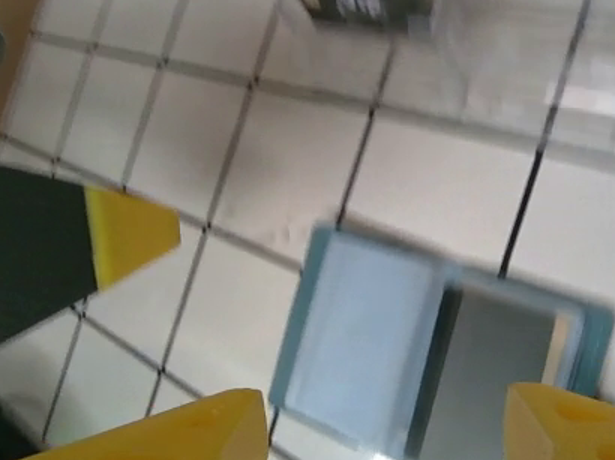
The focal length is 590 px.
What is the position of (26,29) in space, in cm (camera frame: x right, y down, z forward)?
(-26.8, -19.3, 58.7)

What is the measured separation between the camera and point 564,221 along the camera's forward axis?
0.850 feet

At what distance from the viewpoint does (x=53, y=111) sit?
0.54 meters

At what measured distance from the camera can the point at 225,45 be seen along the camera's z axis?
0.41 meters

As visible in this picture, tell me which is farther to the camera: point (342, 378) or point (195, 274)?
point (195, 274)

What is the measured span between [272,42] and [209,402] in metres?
0.33

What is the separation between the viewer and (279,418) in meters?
0.34

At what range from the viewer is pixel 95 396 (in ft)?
1.46

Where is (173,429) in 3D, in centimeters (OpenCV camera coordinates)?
(-1.7, 2.5, 7.8)

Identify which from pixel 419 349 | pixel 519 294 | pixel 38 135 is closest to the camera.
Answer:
pixel 519 294

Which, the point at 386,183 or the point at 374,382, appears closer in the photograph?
the point at 374,382

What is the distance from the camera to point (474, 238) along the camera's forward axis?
0.28 metres

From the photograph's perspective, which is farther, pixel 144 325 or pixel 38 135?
pixel 38 135

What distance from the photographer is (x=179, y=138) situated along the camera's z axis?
1.407ft

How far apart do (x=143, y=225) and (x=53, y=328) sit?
1.046ft

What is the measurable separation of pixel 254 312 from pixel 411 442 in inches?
5.03

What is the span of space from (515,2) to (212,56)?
0.22 metres

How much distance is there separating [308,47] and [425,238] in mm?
148

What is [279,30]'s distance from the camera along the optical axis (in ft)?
1.26

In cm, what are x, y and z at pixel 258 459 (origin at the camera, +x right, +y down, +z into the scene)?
(-0.7, 3.4, 9.2)

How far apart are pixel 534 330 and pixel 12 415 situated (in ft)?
1.41

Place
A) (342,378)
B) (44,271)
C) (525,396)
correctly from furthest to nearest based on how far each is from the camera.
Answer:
(342,378)
(44,271)
(525,396)

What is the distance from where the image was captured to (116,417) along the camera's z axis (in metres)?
0.43
